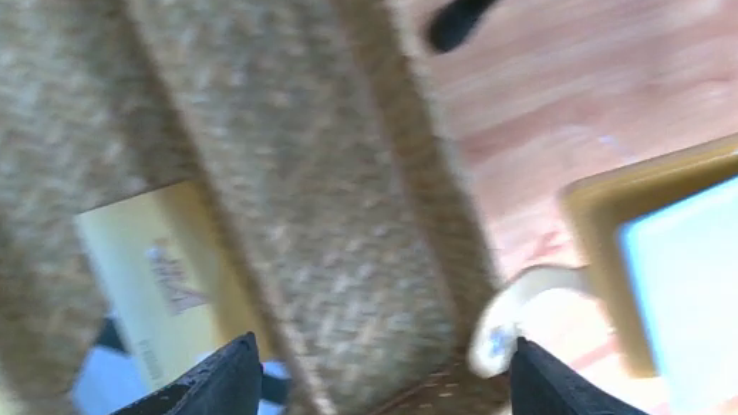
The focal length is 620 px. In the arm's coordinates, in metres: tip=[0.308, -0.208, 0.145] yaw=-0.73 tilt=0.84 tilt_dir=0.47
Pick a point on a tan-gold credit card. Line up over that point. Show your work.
Tan-gold credit card: at (168, 275)
Going straight down, the gripper lands at: (273, 283)
Gap right in the image ≈ -0.042 m
Gap up in the image ≈ 0.004 m
Image right, in the arm's axes = (cos(yaw), sin(yaw)) = (cos(-0.73), sin(-0.73)) = (0.745, -0.667)
Image up, in the arm's axes = (-sin(yaw), cos(yaw)) = (0.667, 0.745)
Move = gap right × image right + gap up × image up = -0.042 × (0.745, -0.667) + 0.004 × (0.667, 0.745) = (-0.029, 0.031) m
Target = tip + move = (0.308, -0.208) + (-0.029, 0.031) = (0.279, -0.177) m
Distance to move = √((-0.029)² + 0.031²) = 0.042 m
Lined up already (within 0.02 m)? 0.042 ≥ 0.02, so no
